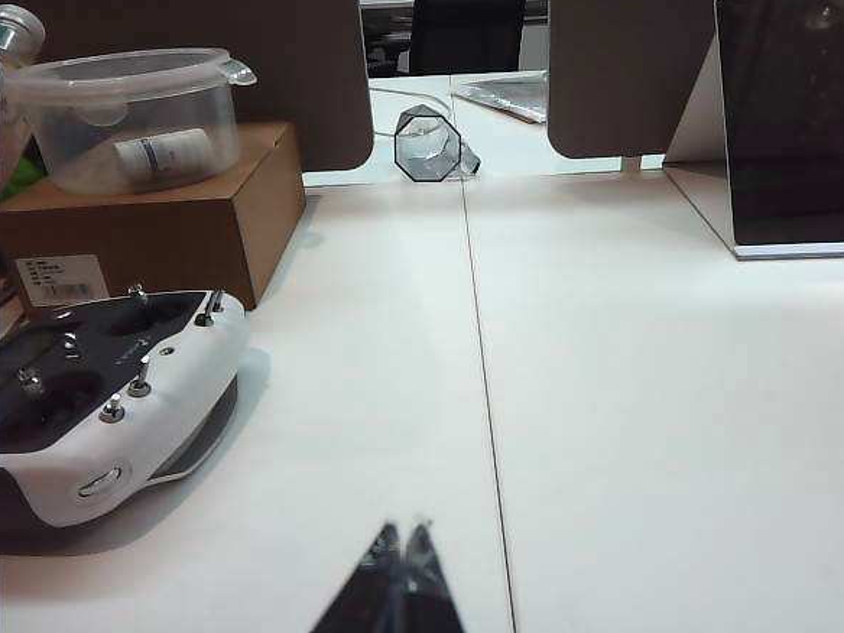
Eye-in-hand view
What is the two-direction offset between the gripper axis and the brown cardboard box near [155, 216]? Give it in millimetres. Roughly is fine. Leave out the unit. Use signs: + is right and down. -215, 100
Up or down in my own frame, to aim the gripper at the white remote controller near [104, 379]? down
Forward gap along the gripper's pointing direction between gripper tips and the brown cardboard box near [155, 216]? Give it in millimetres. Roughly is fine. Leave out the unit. 362
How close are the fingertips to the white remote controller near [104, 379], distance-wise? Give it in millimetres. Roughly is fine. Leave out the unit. 290
